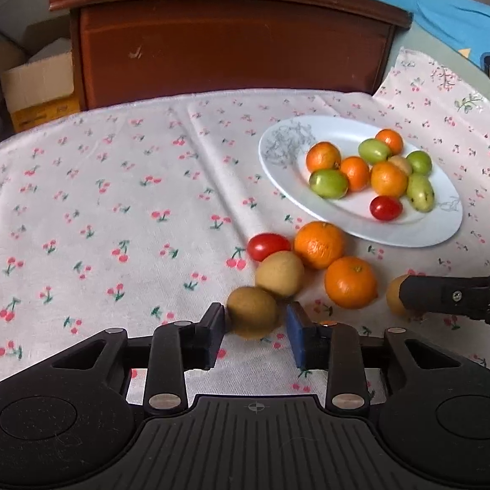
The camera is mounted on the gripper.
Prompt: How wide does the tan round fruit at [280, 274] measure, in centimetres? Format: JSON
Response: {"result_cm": 2.7}

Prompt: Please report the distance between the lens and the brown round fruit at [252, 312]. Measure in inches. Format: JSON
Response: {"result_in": 6.1}

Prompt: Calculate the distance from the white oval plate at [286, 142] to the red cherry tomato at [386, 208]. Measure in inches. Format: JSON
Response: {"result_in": 4.7}

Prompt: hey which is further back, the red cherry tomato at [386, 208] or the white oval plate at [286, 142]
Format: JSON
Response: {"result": "white oval plate"}

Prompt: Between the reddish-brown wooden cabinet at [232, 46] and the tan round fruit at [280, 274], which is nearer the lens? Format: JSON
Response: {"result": "tan round fruit"}

